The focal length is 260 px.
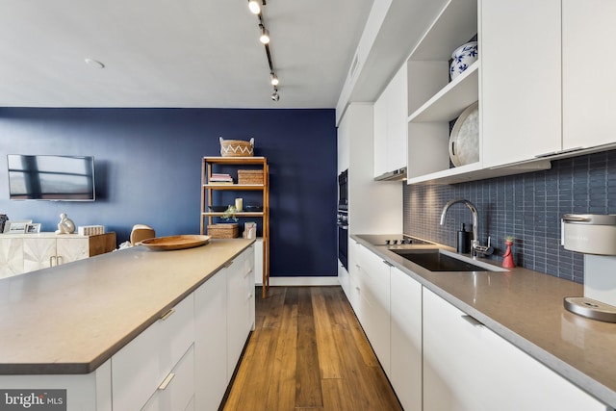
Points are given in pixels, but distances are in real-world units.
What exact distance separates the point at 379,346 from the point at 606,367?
1.46 metres

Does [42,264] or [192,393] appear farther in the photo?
[42,264]

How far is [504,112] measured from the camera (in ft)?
3.31

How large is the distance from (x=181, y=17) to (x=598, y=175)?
2.76 m

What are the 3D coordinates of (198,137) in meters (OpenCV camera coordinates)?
(-1.66, -1.04, 3.97)

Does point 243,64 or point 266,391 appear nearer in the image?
point 266,391

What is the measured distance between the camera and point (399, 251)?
186 cm

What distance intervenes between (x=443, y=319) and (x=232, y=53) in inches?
110

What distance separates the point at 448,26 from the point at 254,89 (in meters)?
2.38

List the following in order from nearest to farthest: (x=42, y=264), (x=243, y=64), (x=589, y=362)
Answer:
1. (x=589, y=362)
2. (x=243, y=64)
3. (x=42, y=264)

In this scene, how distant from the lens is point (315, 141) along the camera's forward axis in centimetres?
396

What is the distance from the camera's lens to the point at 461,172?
131 cm

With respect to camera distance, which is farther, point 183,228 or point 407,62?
point 183,228

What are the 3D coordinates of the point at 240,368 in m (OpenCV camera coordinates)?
(-0.50, 1.19, 1.91)

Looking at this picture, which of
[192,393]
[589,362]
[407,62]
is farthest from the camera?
[407,62]

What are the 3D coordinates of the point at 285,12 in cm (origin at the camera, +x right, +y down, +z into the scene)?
(-18, -150, 203)

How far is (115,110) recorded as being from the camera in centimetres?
396

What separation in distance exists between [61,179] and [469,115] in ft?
16.9

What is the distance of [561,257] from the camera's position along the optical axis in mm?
1104

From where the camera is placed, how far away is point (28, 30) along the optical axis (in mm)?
2264

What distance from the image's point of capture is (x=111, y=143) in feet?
13.0

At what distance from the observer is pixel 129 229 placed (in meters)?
3.99

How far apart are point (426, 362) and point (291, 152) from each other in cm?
330
